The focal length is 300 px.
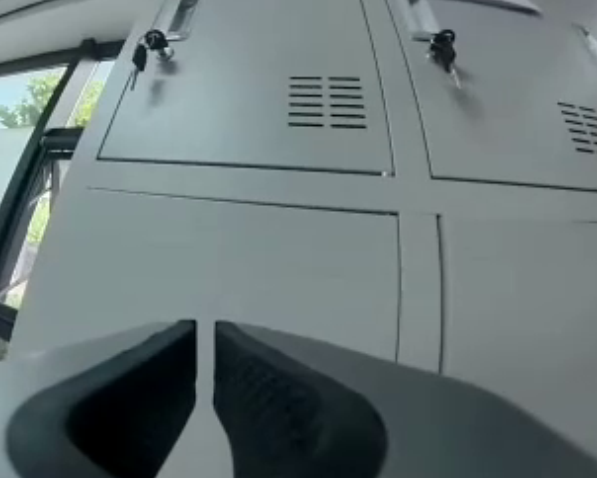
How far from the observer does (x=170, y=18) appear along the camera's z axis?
282 mm

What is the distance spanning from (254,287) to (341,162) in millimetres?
117

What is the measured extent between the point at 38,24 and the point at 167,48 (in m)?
1.75

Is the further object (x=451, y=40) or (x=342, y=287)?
(x=451, y=40)

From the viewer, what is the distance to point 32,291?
19.1 cm

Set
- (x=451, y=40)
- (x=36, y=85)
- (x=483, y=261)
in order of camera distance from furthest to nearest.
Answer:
(x=36, y=85)
(x=451, y=40)
(x=483, y=261)

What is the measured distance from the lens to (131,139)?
233mm

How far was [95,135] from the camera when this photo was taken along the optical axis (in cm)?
23.2

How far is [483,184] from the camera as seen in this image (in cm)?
24.0

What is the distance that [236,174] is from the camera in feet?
0.75

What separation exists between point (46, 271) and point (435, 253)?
0.31 meters

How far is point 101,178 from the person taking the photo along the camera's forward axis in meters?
0.22

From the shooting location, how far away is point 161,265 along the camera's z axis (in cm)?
20.7

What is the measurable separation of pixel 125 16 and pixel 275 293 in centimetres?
164.6

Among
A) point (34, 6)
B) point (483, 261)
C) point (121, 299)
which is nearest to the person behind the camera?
point (121, 299)

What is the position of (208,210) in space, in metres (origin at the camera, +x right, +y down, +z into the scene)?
(-0.068, -0.021, 0.221)

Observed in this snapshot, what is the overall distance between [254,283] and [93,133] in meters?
0.21

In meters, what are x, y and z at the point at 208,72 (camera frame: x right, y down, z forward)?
(-0.084, -0.167, 0.258)

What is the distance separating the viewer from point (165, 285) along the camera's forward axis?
8.02 inches

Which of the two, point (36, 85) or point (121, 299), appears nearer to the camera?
point (121, 299)

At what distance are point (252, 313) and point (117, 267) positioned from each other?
4.27 inches

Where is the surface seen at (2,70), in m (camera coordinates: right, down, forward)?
(-1.969, -1.101, 1.160)

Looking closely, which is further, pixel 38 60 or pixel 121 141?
pixel 38 60
